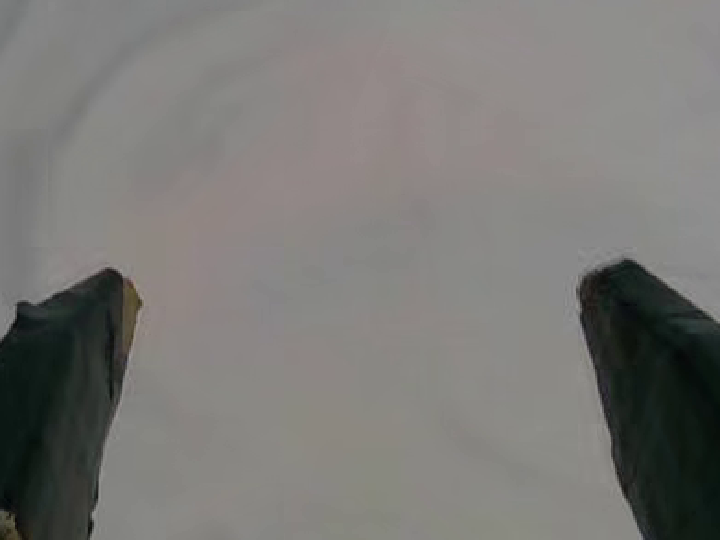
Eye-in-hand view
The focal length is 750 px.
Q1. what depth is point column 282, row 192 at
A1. 15.0 inches

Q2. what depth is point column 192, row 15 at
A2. 19.7 inches

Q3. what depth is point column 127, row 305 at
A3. 4.0 inches

